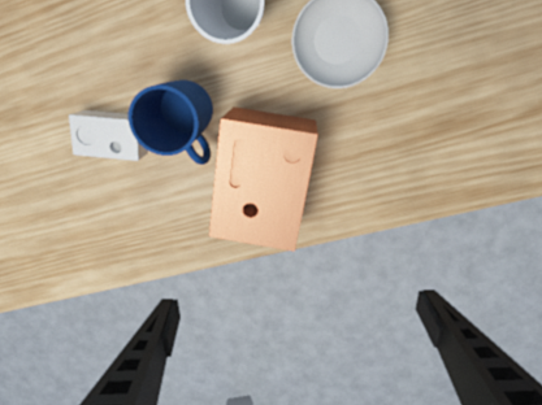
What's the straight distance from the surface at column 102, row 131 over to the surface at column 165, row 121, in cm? 7.6 cm
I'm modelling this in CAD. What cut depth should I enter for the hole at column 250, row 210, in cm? 2.7 cm
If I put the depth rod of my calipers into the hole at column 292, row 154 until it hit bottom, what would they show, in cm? 0.3 cm
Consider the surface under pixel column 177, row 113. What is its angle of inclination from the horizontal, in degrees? 0 degrees
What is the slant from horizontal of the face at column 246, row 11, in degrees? 0 degrees
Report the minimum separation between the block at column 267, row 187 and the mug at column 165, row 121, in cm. 1.4 cm
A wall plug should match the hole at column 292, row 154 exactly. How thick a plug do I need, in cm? 1.8 cm
